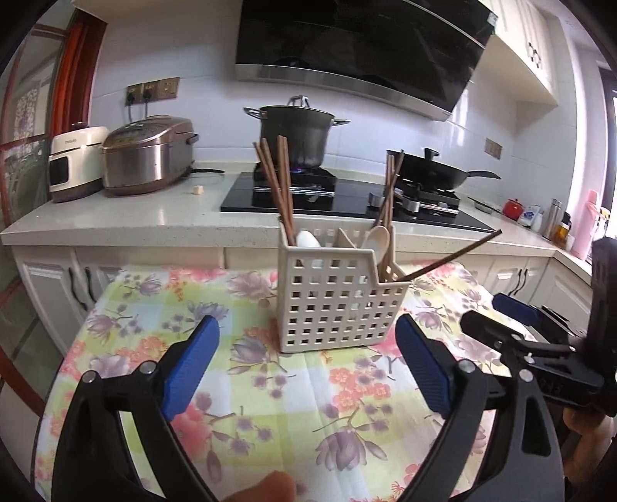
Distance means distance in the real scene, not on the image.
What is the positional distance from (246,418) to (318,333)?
127 millimetres

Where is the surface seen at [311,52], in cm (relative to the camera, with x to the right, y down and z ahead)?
(1.2, -68.1, 59.2)

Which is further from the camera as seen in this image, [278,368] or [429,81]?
[429,81]

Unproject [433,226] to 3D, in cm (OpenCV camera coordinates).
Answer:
(30.6, -6.8, 51.9)

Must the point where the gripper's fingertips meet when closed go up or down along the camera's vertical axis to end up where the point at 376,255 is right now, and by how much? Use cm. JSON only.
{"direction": "up", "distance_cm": 3.3}

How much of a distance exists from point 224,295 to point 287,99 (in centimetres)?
79.4

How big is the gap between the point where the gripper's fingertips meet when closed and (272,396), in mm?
151

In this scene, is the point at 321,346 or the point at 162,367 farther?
the point at 321,346

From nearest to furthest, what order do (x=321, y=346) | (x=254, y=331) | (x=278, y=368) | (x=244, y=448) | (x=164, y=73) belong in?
(x=244, y=448), (x=278, y=368), (x=321, y=346), (x=254, y=331), (x=164, y=73)

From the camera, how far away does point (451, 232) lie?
500 mm

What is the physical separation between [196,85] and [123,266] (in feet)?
2.460

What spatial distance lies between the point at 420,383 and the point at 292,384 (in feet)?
0.620

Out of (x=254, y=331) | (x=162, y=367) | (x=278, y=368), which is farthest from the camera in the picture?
(x=254, y=331)

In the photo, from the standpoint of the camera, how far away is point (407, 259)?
49.1 centimetres

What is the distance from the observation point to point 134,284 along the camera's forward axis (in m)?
0.339

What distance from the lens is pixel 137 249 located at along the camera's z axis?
0.368 metres

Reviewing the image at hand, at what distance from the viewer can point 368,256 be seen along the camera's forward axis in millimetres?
223

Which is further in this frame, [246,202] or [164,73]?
[164,73]

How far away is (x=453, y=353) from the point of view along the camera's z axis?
0.945ft

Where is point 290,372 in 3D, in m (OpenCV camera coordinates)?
(-0.019, 0.137, 0.252)

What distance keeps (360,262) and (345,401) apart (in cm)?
15.3

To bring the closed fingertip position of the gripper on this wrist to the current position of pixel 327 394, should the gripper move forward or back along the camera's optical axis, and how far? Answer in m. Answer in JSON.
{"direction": "forward", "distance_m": 0.098}

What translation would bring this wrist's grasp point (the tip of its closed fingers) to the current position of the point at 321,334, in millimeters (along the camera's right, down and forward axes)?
(16, 60, 137)

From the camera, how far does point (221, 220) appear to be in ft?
1.268

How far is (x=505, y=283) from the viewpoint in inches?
26.15

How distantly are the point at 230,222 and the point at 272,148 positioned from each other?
0.939 feet

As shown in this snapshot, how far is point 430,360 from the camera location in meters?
0.079
